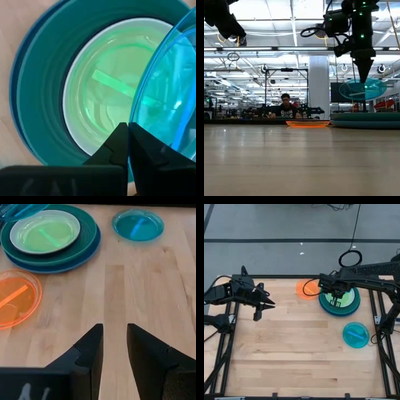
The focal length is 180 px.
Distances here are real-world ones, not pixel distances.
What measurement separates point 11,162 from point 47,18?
0.20 meters

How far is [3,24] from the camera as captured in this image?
7.48 inches

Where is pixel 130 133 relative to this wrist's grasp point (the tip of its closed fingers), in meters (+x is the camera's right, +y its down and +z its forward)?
(-0.001, -0.001, -0.019)

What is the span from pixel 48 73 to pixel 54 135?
0.07m

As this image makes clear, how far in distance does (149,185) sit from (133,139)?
2.3 centimetres

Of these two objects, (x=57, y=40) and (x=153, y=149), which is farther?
(x=57, y=40)

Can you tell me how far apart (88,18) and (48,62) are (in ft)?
0.19

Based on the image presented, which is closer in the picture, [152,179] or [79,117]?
[152,179]

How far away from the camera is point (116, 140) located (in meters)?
0.08

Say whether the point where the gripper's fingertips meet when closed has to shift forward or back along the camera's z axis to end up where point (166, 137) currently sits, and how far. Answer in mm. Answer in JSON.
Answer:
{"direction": "forward", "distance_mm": 42}

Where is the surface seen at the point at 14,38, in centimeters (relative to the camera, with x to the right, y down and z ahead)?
(-9.0, -6.5, 19.7)

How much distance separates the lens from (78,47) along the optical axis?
0.606 ft

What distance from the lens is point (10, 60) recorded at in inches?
8.01

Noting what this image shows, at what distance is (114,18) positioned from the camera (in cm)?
18.3

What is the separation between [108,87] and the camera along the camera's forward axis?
0.711 feet

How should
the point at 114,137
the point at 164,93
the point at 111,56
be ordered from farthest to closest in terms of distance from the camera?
the point at 111,56
the point at 164,93
the point at 114,137

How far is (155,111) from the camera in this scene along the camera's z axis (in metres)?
0.14

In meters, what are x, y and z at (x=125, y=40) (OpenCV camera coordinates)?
(0.031, -0.064, 0.197)

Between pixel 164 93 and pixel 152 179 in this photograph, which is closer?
pixel 152 179

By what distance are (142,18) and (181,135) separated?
0.12 meters

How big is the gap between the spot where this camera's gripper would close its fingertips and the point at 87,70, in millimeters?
106

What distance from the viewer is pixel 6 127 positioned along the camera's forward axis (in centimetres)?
23.0

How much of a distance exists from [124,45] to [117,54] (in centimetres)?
1.3

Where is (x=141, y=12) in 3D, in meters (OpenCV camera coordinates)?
(0.047, -0.093, 0.188)

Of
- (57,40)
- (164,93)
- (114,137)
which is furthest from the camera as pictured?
(57,40)

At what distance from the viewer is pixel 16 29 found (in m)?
0.19

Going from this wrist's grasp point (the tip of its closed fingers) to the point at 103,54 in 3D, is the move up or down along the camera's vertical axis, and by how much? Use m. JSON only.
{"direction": "up", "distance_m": 0.068}
